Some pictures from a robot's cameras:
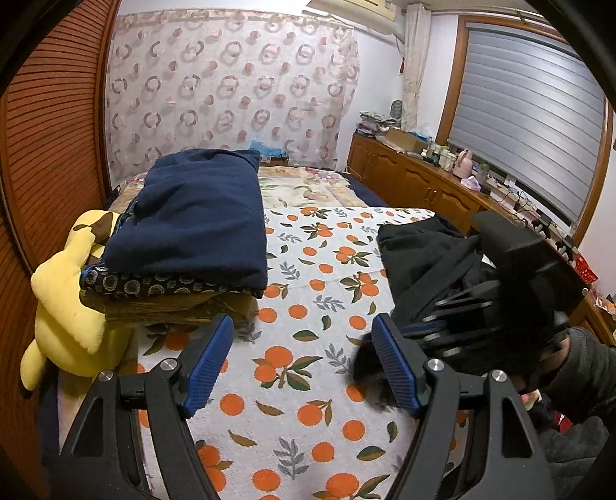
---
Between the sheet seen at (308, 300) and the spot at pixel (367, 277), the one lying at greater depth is the spot at pixel (367, 277).
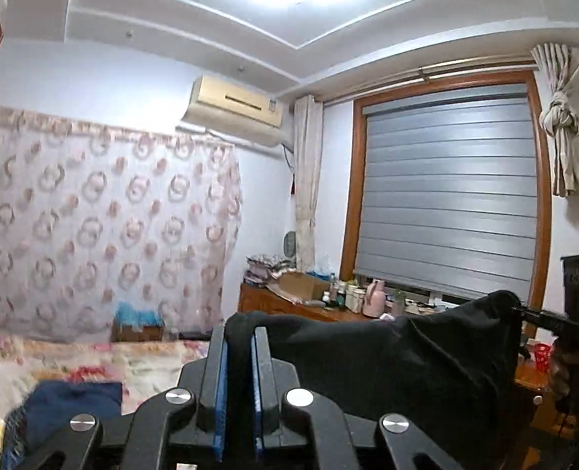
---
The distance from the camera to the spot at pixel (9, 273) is 1371mm.
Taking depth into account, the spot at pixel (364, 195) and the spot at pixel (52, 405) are 2278mm apart.
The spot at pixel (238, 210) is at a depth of 2460mm.
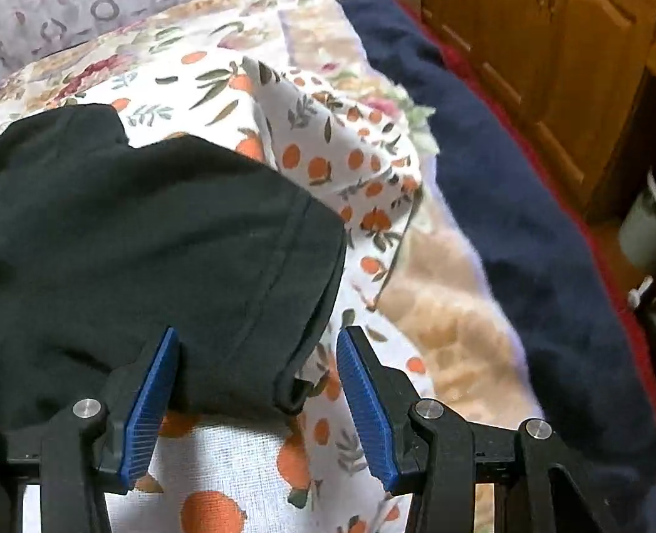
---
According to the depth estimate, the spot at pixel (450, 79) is 574mm from the camera.
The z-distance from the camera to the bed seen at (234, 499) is 86mm.
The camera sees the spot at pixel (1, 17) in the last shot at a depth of 1163mm.
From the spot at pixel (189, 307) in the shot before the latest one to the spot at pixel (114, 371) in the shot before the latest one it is 1172mm.
